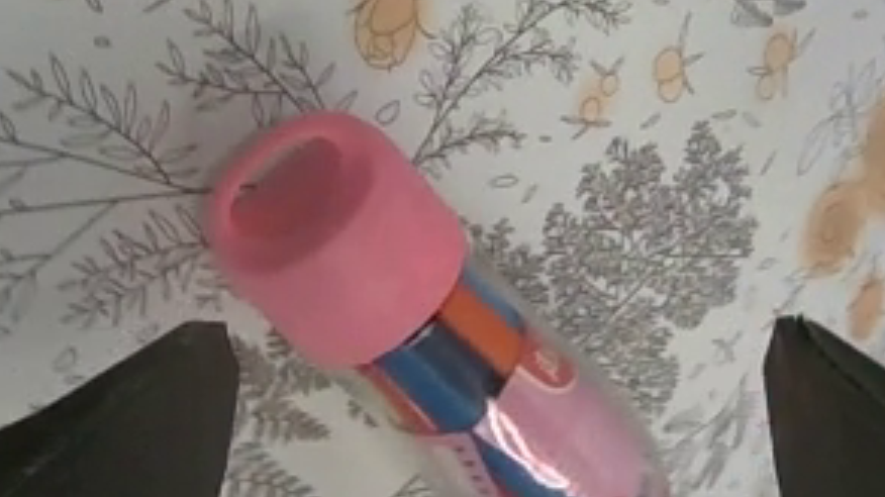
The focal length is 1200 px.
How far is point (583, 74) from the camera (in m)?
0.31
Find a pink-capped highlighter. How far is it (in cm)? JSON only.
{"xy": [340, 243], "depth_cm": 21.8}
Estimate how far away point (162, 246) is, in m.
0.24
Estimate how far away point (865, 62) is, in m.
0.39
